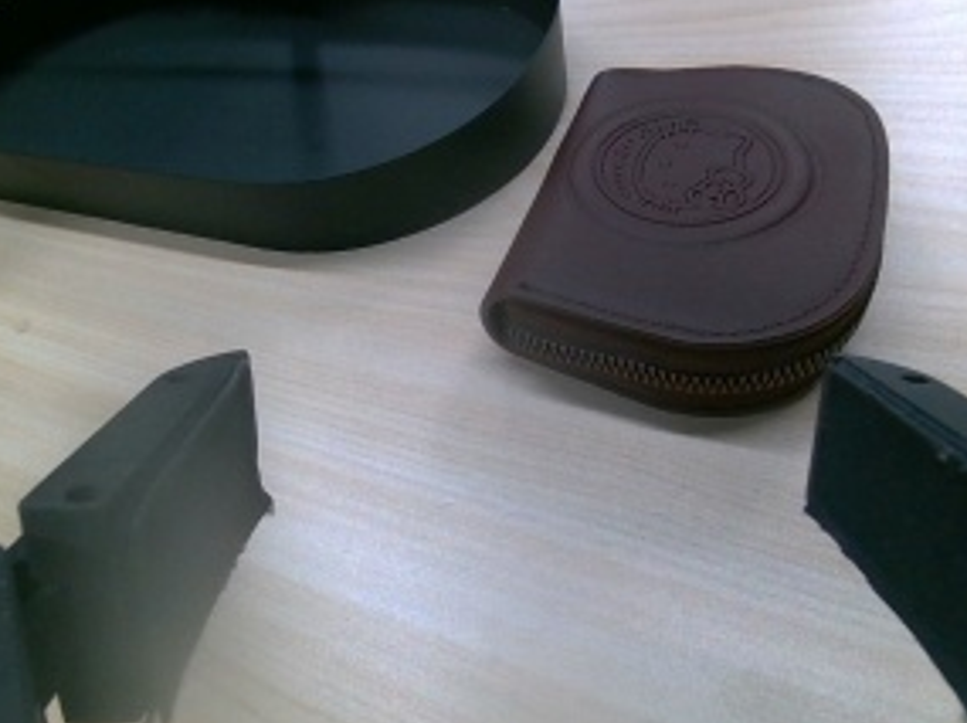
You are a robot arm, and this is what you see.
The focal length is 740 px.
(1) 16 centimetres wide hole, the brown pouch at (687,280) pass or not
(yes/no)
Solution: yes
